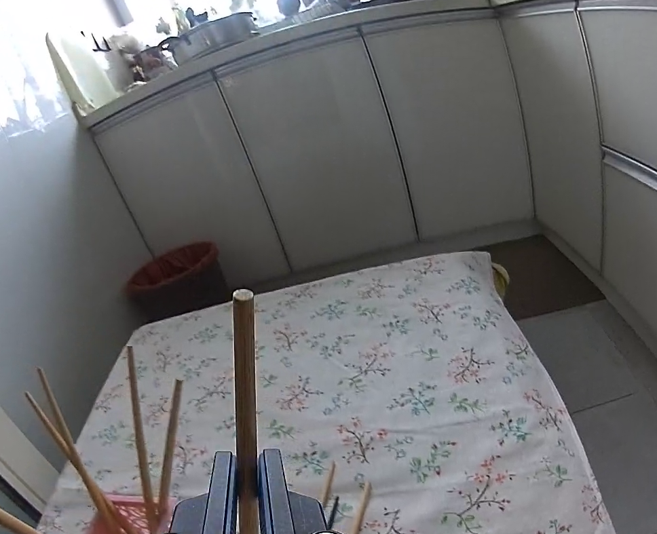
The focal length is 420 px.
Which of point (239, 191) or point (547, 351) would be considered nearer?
point (547, 351)

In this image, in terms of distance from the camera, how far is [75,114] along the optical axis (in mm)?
981

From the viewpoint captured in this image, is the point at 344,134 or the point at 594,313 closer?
the point at 594,313

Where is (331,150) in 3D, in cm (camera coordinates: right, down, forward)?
(1.7, -32.0, 111.6)

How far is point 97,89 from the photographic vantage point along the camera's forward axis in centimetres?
108.3

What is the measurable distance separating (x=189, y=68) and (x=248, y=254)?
0.574 metres

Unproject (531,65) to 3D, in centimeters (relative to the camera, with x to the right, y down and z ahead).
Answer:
(54.6, -55.0, 91.8)

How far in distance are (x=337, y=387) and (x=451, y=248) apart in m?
0.908

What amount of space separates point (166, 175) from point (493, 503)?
111.6cm

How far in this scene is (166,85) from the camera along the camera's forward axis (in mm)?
993

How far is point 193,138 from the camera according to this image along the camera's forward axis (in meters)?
1.077

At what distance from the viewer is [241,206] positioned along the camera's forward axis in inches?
46.21

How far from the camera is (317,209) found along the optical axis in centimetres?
119.1

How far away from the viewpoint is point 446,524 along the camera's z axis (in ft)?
0.932

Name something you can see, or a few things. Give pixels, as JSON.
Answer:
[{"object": "red liner", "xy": [173, 273]}]

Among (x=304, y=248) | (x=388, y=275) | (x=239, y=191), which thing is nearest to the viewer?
(x=388, y=275)

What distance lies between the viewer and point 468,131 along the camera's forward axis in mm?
1105

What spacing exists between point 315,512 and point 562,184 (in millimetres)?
1138
